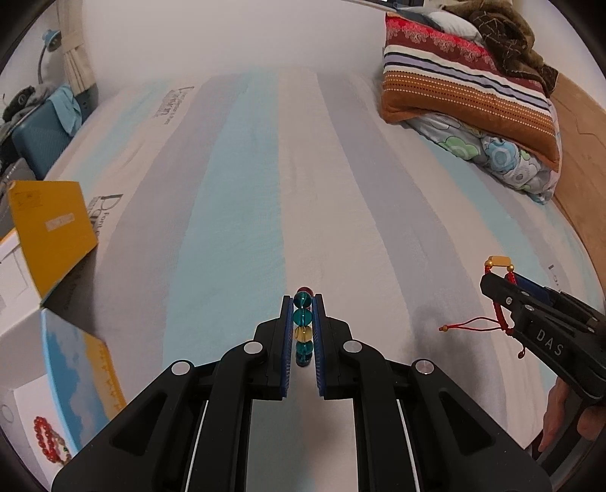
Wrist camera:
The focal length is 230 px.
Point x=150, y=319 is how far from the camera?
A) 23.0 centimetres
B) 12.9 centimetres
A)
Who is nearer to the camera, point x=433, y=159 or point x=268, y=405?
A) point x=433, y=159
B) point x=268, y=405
B)
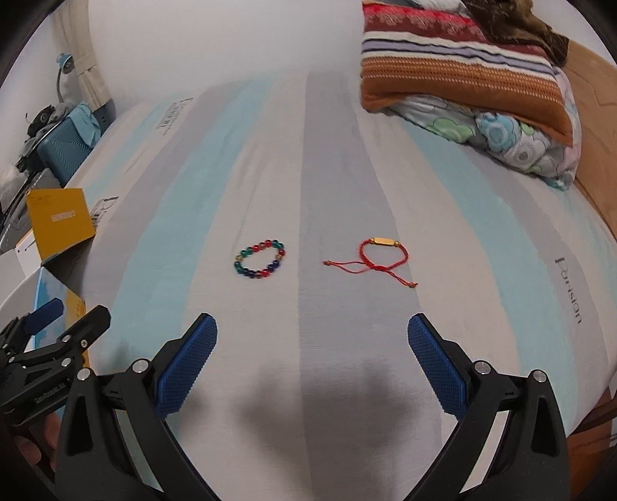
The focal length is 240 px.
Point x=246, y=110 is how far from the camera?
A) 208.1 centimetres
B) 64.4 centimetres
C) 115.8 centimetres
B)
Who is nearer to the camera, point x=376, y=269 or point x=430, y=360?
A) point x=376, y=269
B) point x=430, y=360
B)
